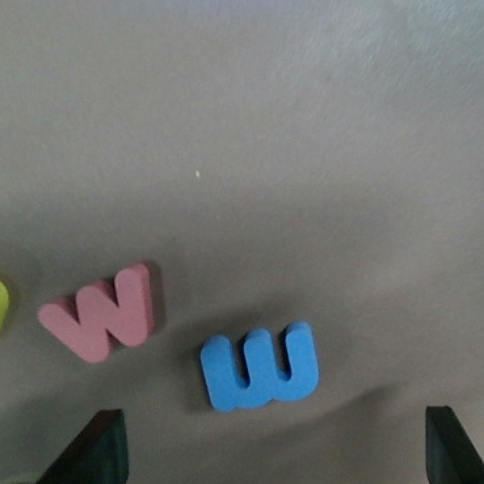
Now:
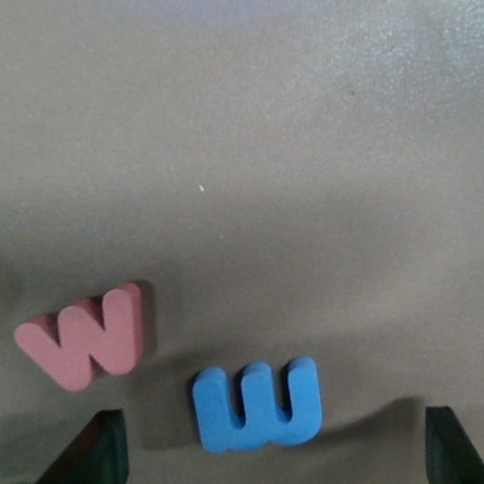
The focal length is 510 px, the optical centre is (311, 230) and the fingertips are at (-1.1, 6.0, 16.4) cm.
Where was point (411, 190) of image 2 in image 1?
[387, 165]
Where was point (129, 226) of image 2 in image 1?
[134, 212]
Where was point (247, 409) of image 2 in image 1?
[250, 371]
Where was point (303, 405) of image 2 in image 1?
[301, 365]
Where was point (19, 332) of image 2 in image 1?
[41, 312]
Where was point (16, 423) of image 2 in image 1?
[44, 395]
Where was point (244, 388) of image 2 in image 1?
[246, 353]
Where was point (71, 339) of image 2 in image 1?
[89, 316]
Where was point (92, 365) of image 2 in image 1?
[109, 339]
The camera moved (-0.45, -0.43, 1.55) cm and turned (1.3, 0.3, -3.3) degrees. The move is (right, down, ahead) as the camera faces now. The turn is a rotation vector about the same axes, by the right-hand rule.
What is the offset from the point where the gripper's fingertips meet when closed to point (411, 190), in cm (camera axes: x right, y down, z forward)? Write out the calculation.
In image 1: (387, 165)
Lens distortion: small
With the camera's turn undone = (387, 165) rotated by (-1.3, -0.3, 3.3) degrees = (387, 181)
Parallax in x = 387 - 411 = -24 px
Pixels from centre = 387 - 311 = 76 px
Depth = (focal length * move right - pixels from centre * move ahead) / parallax = (510 * (-0.45) - 76 * 1.55) / (-24) = (-229.5 - 117.8) / (-24) = -347.3 / (-24) = 14.5 cm
Right of the camera = (x - centre x) * depth / focal length = (411 - 311) * 14.5 / 510 = 2.8 cm
Down from the camera = (y - centre y) * depth / focal length = (190 - 230) * 14.5 / 510 = -1.1 cm
From the fingertips = (right, down, depth) - fingertips = (2.8, -1.1, 14.5) - (-1.1, 6.0, 16.4) = (3.9, -7.1, -1.9) cm
If I closed now, would that point be between the fingertips? no
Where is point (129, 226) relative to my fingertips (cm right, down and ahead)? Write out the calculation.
In image 1: (134, 212)
Lens distortion: small
With the camera's turn undone = (134, 212) rotated by (-1.3, -0.3, 3.3) degrees = (132, 213)
Parallax in y = 213 - 226 = -13 px
Pixels from centre = 213 - 230 = -17 px
Depth = (focal length * move down - pixels from centre * move ahead) / parallax = (510 * (-0.43) - (-17) * 1.55) / (-13) = (-219.3 - (-26.35)) / (-13) = -192.95 / (-13) = 14.8 cm
Right of the camera = (x - centre x) * depth / focal length = (129 - 311) * 14.8 / 510 = -5.3 cm
Down from the camera = (y - centre y) * depth / focal length = (226 - 230) * 14.8 / 510 = -0.1 cm
From the fingertips = (right, down, depth) - fingertips = (-5.3, -0.1, 14.8) - (-1.1, 6.0, 16.4) = (-4.2, -6.1, -1.6) cm
If I closed now, would that point be between the fingertips? no
